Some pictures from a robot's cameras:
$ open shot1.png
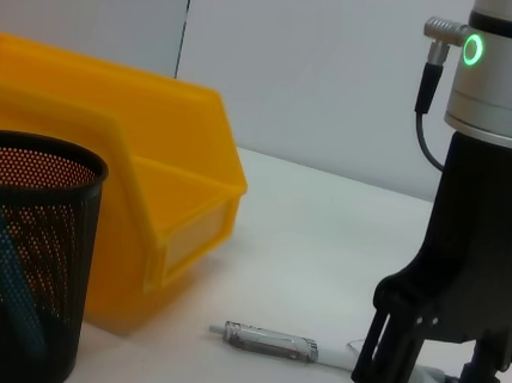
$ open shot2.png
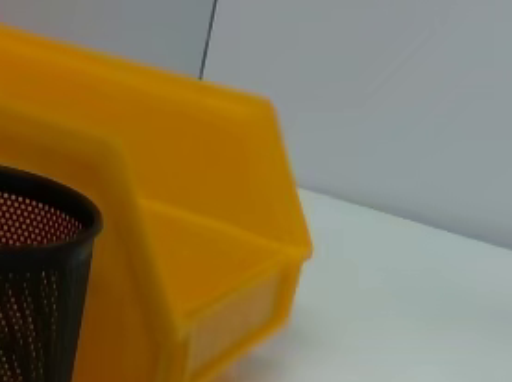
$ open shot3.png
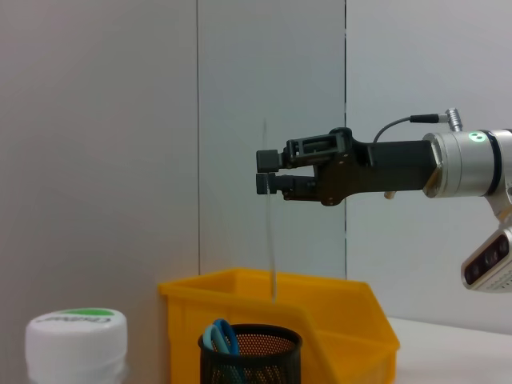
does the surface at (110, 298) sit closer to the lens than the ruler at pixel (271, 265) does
Yes
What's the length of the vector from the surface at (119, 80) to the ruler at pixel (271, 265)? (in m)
About 0.35m
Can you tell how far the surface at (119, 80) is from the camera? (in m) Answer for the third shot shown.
About 0.49m
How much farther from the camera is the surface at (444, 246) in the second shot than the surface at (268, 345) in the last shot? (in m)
0.36m
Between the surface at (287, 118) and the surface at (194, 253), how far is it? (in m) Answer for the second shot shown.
About 0.36m
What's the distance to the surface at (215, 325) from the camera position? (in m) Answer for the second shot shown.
About 0.42m
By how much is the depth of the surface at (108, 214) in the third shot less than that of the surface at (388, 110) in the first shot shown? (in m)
0.33m
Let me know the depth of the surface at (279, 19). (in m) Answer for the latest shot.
About 0.73m
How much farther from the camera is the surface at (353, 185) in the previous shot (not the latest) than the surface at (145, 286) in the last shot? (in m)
0.33m
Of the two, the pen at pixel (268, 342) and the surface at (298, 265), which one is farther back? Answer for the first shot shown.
The surface at (298, 265)
